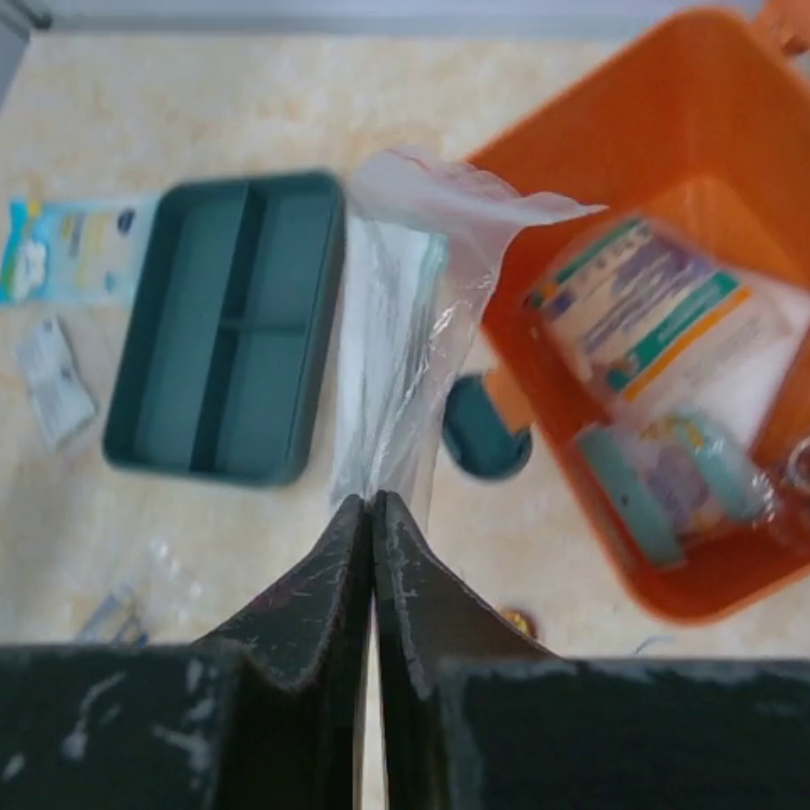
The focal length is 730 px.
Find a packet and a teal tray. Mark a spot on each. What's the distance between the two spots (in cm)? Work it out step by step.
Packet: pixel (73, 262), depth ≈ 59.5 cm
Teal tray: pixel (232, 316), depth ≈ 50.2 cm
Gap in the image plane ≈ 16.1 cm
Depth gap = 59.5 - 50.2 = 9.3 cm
Distance = √(gap in the image plane² + depth gap²) = √(16.1² + 9.3²) = 18.6 cm
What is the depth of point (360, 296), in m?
0.14
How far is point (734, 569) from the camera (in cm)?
30.8
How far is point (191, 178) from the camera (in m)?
0.57
